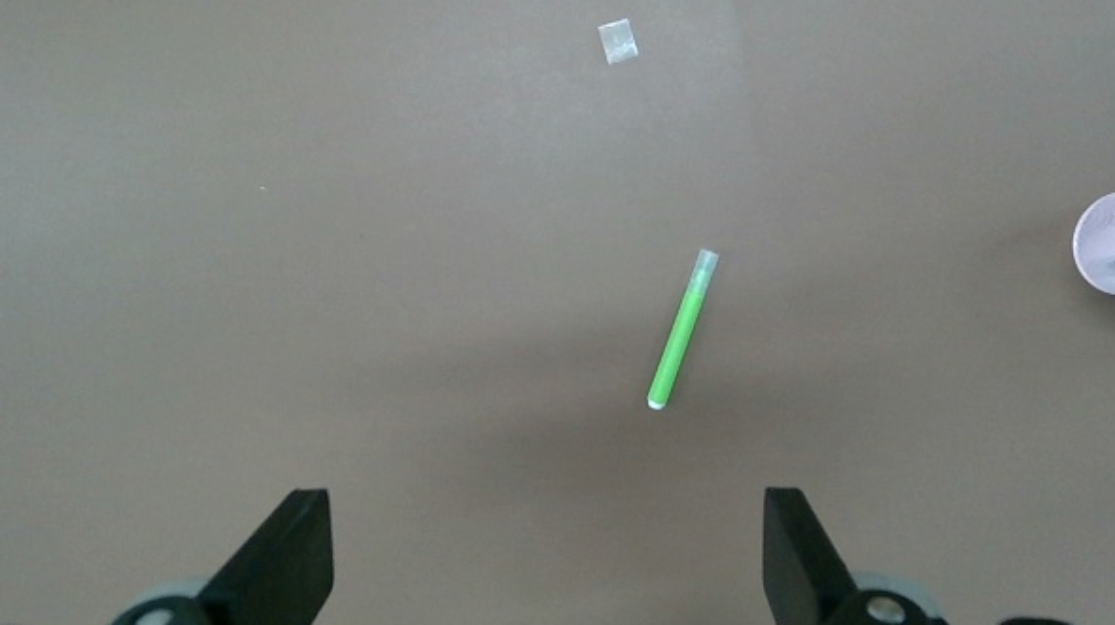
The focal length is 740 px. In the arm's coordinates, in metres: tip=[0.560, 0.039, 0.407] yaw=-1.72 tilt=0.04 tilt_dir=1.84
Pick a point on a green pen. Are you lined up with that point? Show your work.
Green pen: at (679, 354)
Going straight down, the gripper lands at: (601, 252)
Gap right in the image: about 0.060 m
Gap up in the image: about -0.080 m
Image right, in the arm's axes = (cos(yaw), sin(yaw)) = (cos(-1.72), sin(-1.72)) = (-0.149, -0.989)
Image up, in the arm's axes = (-sin(yaw), cos(yaw)) = (0.989, -0.149)
Move = gap right * image right + gap up * image up = 0.060 * (-0.149, -0.989) + (-0.080) * (0.989, -0.149) = (-0.088, -0.047) m
Target = tip + move = (0.560, 0.039) + (-0.088, -0.047) = (0.472, -0.008) m
Length of the move = sqrt((-0.088)^2 + (-0.047)^2) = 0.100 m
Lined up (within 0.02 m)? 0.100 >= 0.02, so no
